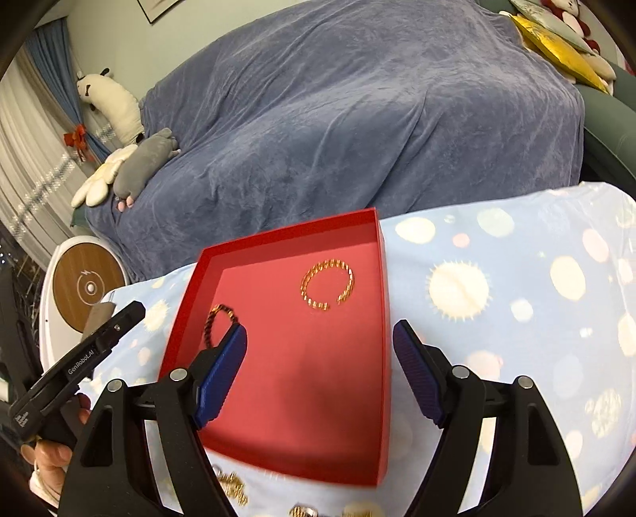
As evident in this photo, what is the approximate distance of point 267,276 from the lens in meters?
0.306

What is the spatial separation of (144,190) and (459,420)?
1255mm

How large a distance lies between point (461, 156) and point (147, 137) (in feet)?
5.479

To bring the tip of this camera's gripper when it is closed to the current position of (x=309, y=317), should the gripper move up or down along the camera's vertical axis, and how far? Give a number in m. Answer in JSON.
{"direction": "down", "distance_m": 0.025}

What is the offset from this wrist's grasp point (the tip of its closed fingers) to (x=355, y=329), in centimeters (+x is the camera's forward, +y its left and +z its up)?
(9.2, -3.3, -3.0)

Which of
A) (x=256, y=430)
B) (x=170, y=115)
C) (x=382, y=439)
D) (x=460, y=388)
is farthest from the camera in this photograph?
(x=170, y=115)

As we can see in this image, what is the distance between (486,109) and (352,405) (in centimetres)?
75.9

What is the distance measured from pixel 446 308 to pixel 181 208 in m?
0.894

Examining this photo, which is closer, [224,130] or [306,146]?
[306,146]

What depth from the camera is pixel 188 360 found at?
25.3 cm

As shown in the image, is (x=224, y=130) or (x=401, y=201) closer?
(x=401, y=201)

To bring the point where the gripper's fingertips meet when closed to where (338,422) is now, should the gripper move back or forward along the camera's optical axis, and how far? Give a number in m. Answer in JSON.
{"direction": "forward", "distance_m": 0.045}

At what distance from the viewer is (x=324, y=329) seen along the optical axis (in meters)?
0.233

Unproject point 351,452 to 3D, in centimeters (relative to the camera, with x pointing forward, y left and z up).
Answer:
(15.2, -2.7, -15.9)

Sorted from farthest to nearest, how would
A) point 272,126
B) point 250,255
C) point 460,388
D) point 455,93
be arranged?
point 272,126
point 455,93
point 250,255
point 460,388

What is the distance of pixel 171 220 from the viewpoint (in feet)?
2.734

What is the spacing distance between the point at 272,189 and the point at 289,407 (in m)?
0.636

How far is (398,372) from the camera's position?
18.5 centimetres

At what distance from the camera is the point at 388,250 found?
0.266 m

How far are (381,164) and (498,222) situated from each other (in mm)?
452

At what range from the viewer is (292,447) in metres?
0.170

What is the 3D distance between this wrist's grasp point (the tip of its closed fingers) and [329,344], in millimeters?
104

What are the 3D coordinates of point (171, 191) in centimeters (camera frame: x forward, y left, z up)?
(78.1, 55.6, 25.2)

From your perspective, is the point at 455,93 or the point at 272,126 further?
the point at 272,126

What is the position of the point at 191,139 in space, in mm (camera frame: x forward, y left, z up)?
(1026, 648, 609)

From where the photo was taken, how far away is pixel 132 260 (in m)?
1.008

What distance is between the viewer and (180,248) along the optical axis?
0.920m
